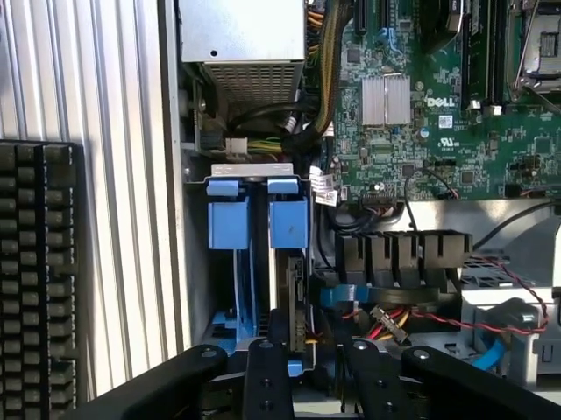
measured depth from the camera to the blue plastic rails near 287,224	7.6 inches
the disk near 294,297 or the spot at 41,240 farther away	The spot at 41,240
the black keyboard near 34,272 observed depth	12.5 inches
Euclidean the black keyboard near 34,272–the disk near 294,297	10.3 inches
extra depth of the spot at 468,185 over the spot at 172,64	6.4 inches
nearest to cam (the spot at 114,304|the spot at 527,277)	The spot at 527,277
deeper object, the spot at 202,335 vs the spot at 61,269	The spot at 61,269
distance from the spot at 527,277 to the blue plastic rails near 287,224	8.8 inches
